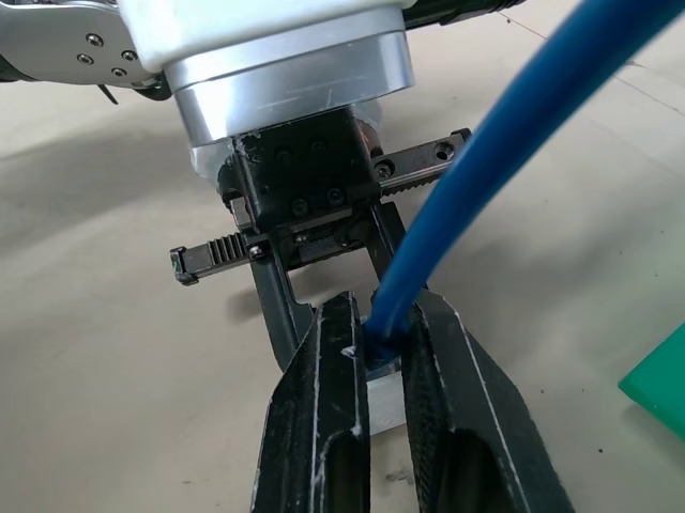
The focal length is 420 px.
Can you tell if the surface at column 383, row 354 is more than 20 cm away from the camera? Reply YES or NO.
NO.
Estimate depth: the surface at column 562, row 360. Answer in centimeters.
13.7 cm.
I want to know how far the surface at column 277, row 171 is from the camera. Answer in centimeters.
11.9 cm.
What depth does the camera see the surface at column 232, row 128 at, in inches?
3.4 in.
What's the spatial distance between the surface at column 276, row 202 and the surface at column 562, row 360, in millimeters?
105 mm.
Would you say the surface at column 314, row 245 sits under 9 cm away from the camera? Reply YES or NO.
NO.
